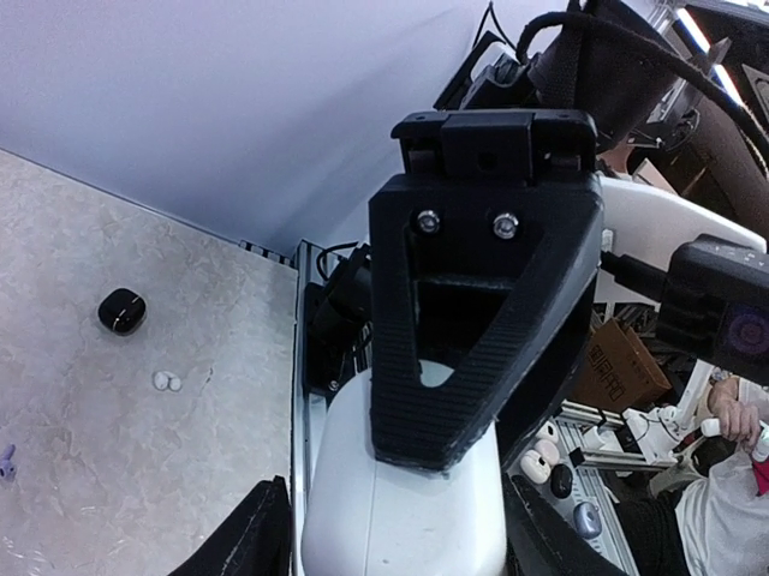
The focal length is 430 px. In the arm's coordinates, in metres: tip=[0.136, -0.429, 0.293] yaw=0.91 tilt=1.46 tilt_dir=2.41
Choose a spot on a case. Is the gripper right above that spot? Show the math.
Case: pixel (403, 510)
Spot straight below the gripper: (391, 498)
Offset right in the picture ≈ -0.009 m (as if seen from straight overhead; perspective puts the point's pixel right of the landing spot)
Offset up in the picture ≈ -0.015 m
Picture right, in the arm's axes = (cos(yaw), sin(yaw)) = (cos(0.91), sin(0.91)) = (0.614, 0.790)
Picture up, in the arm's axes = (-sin(yaw), cos(yaw)) = (-0.790, 0.614)
Move = offset right × picture right + offset up × picture up = -0.009 × (0.614, 0.790) + (-0.015) × (-0.790, 0.614) = (0.006, -0.016) m
Goal = tip + move = (0.136, -0.429) + (0.006, -0.016) = (0.142, -0.445) m
Length of the move = √(0.006² + (-0.016)²) = 0.017 m
Lined up (within 0.02 m)? 0.017 < 0.02, so yes
